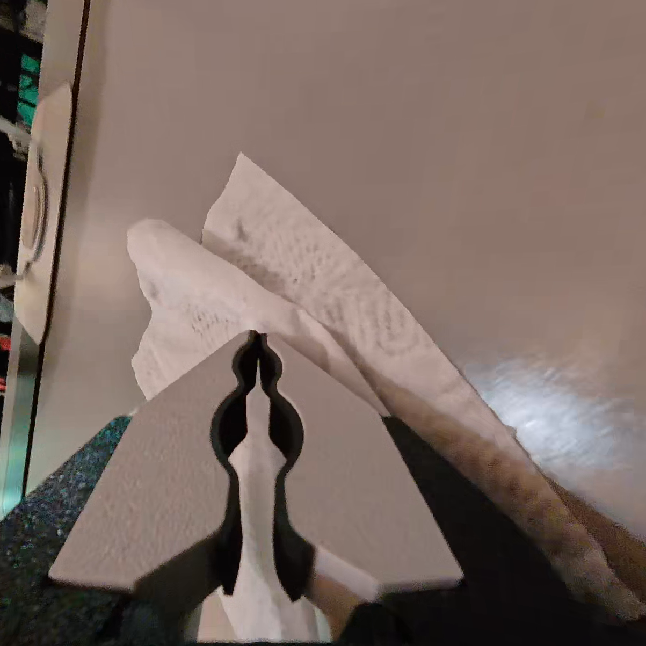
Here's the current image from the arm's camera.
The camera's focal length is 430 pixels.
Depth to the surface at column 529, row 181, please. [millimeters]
103 millimeters
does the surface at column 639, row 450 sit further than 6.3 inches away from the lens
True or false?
false
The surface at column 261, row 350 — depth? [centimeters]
12.8 centimeters
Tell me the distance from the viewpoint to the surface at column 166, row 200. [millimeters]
224 millimeters
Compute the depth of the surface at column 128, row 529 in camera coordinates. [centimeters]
6.4 centimeters
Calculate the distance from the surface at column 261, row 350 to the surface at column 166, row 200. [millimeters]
135 millimeters
